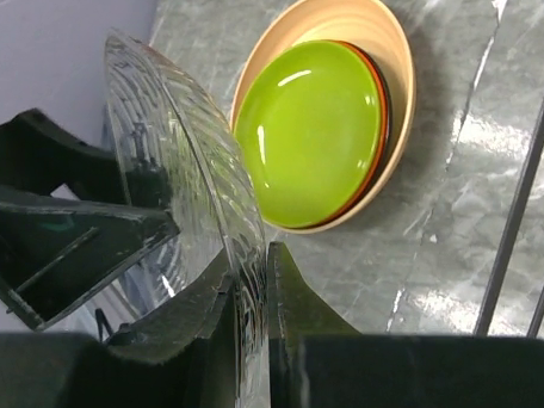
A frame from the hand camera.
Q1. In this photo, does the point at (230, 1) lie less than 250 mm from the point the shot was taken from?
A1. No.

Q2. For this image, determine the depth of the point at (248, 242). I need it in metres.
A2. Around 0.130 m.

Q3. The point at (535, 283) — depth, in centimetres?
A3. Around 26.9 cm.

